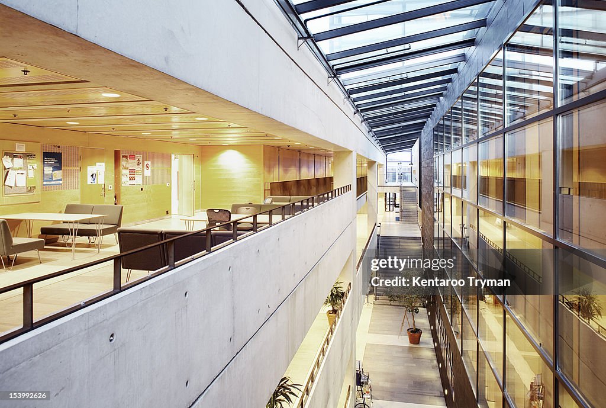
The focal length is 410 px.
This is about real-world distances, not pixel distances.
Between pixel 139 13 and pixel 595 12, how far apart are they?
3.28 m

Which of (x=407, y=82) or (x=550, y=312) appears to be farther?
(x=407, y=82)

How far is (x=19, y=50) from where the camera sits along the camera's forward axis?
7.27ft

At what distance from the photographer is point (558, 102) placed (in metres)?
3.88

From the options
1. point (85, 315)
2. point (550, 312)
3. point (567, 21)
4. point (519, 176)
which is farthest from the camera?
point (519, 176)

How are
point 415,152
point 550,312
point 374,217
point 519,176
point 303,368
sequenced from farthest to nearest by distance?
point 415,152
point 374,217
point 303,368
point 519,176
point 550,312

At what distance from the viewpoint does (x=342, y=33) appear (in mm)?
6160

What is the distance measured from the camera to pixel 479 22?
6.90 metres

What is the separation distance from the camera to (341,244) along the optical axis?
11.6 meters

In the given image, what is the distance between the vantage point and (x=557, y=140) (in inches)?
156

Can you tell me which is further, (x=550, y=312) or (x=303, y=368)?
(x=303, y=368)

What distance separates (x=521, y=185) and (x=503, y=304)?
6.48 feet

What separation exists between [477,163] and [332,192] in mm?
3426

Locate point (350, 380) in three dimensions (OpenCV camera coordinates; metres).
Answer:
(1.55, 5.75, 13.41)

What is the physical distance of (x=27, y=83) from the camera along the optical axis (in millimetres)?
3834

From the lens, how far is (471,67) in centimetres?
838

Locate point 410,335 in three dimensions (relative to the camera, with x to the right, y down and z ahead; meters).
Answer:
(4.65, 5.69, 17.81)

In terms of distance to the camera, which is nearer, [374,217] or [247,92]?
[247,92]

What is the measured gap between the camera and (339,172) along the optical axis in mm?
12906

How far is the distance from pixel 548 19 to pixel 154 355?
4.65m

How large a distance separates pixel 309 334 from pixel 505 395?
5.90m

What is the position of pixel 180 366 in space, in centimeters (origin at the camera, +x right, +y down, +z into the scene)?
(-92, 121, 307)

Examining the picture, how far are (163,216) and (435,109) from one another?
1019 cm
